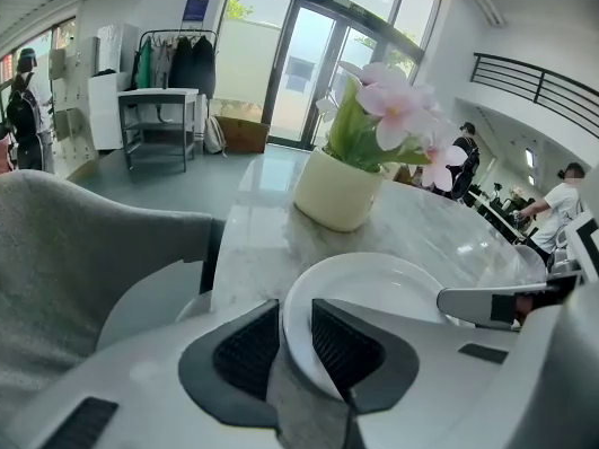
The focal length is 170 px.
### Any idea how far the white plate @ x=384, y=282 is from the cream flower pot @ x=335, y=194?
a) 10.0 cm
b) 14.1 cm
a)

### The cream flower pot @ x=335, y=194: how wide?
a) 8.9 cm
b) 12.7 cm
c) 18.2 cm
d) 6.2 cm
a)

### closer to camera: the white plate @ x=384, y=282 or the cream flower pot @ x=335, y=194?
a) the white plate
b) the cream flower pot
a)

